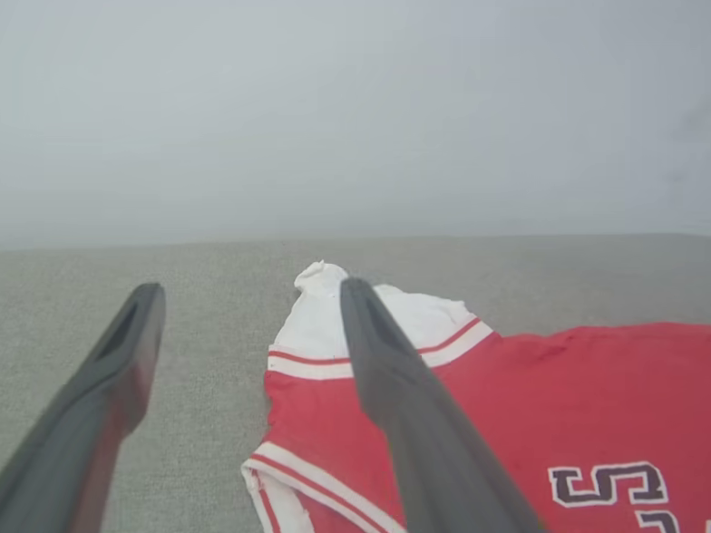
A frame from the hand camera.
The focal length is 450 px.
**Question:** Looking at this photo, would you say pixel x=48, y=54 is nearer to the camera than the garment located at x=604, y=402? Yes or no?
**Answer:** no

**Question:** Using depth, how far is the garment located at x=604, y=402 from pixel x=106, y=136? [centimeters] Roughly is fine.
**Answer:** 57 cm

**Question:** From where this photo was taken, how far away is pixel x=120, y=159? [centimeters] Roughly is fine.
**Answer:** 53 cm

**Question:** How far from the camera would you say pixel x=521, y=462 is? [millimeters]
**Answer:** 269 mm

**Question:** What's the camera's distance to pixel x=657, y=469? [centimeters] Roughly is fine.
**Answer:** 28 cm

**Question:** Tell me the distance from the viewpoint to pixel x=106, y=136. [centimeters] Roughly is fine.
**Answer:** 52 cm

